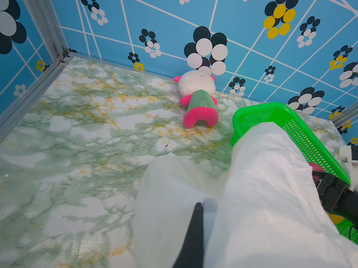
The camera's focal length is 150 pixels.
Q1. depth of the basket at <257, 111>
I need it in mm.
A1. Estimated at 420 mm.

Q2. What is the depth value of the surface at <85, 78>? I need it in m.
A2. It's 0.478 m away.

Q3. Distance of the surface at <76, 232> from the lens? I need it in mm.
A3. About 302 mm from the camera.

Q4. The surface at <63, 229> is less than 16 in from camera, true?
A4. yes

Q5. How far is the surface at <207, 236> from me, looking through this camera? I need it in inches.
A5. I'd say 2.9 in.

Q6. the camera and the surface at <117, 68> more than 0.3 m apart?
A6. yes

